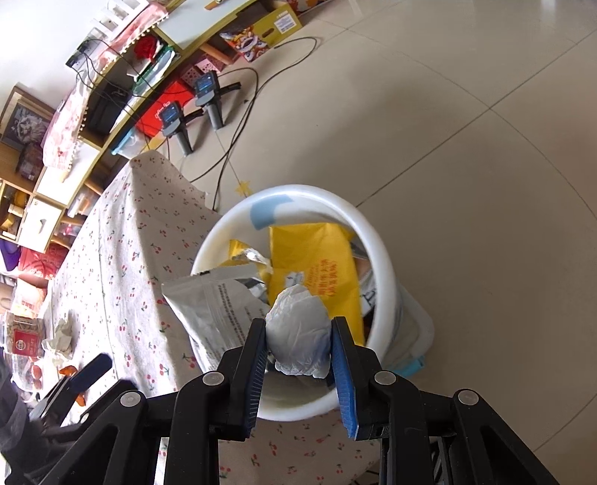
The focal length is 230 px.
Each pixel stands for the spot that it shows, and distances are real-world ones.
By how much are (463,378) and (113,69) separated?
154.9 centimetres

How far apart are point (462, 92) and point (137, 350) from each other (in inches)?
33.45

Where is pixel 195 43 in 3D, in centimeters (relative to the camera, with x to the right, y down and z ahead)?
(-43.5, -87.1, 81.3)

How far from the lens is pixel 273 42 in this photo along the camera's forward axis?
884 mm

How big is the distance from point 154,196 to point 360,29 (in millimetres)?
928

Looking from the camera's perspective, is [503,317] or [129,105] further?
[129,105]

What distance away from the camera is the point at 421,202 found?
504 millimetres

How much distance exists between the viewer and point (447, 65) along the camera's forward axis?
21.49 inches

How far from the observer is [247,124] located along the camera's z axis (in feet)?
2.649

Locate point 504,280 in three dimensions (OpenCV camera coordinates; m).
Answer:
(0.384, 0.055, 0.393)

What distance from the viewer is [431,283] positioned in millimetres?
458

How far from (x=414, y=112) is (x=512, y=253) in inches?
15.74

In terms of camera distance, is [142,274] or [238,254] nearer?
[238,254]

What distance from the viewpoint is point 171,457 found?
4.4 centimetres

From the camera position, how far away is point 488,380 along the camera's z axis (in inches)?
14.18

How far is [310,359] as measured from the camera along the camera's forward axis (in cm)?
11.0

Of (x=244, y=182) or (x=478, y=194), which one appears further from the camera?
(x=244, y=182)

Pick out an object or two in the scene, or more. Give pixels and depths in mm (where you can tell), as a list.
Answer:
- red box [24,335]
- crumpled white tissue [298,332]: 110 mm
- silver bag [216,312]: 193 mm
- bin [384,262]: 184 mm
